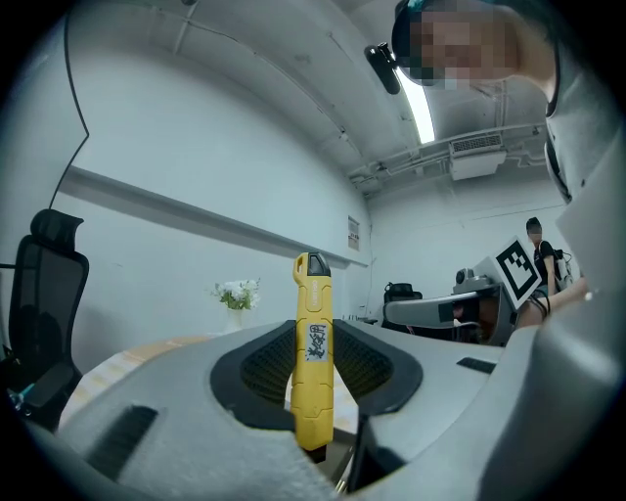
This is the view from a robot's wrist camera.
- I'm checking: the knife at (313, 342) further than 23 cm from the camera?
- no
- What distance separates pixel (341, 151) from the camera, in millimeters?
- Pixel (341, 151) lies at roughly 2082 mm from the camera.
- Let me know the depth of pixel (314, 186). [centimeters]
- Relative to the camera, pixel (314, 186) sits at a depth of 181.0 cm.
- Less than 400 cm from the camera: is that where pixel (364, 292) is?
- yes
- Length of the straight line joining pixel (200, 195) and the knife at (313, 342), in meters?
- The straight-line distance between pixel (200, 195) and the knife at (313, 342) is 1.189 m.
